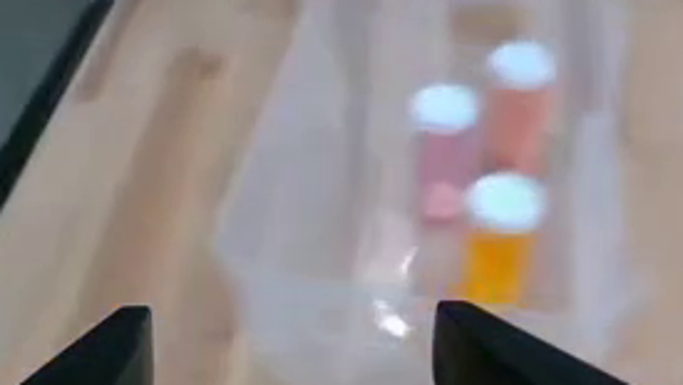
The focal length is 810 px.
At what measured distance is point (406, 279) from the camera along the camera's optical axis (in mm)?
349

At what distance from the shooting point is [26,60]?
49.7cm

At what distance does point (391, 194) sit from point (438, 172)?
0.148 feet

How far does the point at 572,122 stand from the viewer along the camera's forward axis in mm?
418

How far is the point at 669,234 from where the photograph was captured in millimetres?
364

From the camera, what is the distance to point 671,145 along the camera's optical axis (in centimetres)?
40.5

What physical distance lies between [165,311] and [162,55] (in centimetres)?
20.2

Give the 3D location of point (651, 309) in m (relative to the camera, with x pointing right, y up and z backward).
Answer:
(0.121, -0.046, -0.336)

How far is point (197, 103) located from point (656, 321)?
0.838ft

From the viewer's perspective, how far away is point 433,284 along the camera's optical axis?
346 mm

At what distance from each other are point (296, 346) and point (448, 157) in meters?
0.106

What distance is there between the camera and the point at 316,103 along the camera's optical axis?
0.397 m

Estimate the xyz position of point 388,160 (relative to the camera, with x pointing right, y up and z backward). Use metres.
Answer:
(0.022, 0.016, -0.404)

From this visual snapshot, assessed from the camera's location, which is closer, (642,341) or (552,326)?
(552,326)

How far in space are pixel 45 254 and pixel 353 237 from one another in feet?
0.477

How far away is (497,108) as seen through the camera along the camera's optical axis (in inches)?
14.35

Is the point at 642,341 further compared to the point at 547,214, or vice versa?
the point at 547,214

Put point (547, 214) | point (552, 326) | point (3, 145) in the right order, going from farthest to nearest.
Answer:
point (3, 145) > point (547, 214) > point (552, 326)

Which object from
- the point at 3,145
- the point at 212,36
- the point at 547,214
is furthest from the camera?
the point at 212,36

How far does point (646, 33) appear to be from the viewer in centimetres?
47.2

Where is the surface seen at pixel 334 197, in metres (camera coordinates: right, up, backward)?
(-0.005, -0.002, -0.388)

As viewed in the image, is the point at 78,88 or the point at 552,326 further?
the point at 78,88

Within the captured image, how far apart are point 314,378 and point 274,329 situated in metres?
0.033
